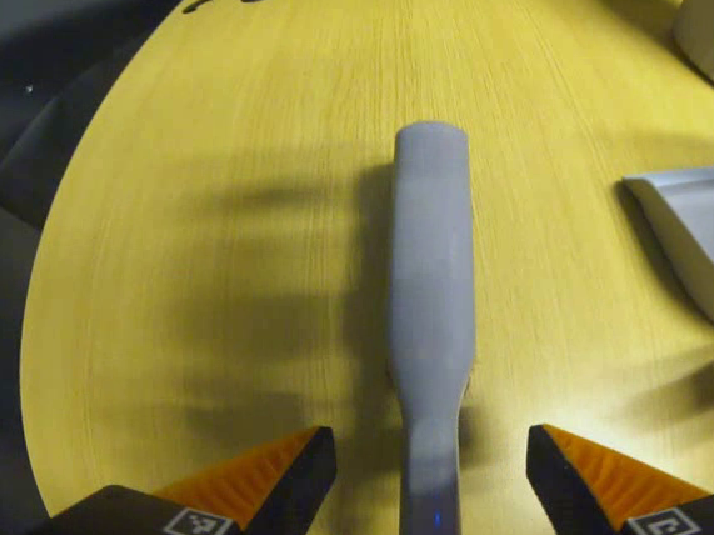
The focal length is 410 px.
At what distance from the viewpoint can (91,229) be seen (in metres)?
0.241

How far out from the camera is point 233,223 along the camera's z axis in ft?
0.701

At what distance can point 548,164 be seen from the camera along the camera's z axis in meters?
0.196

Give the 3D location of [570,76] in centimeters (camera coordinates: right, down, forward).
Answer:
(13.8, -14.8, 21.2)

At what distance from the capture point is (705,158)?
0.583 ft

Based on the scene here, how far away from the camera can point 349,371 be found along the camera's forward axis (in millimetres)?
177

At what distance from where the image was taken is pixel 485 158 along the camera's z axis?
0.203m

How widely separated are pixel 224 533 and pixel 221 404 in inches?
4.94

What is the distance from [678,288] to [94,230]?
1.199 ft

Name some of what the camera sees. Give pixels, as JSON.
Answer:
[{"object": "broom", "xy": [430, 286]}]

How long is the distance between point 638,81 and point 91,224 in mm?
410

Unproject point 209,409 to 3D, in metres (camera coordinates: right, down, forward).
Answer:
(-0.078, 0.081, 0.184)

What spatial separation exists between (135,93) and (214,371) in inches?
10.97

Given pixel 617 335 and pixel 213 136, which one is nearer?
pixel 617 335

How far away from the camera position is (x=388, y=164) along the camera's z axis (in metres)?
0.209

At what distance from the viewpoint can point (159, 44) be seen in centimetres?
31.1

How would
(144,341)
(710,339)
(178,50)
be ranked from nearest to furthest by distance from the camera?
(710,339) < (144,341) < (178,50)

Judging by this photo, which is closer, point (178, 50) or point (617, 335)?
point (617, 335)
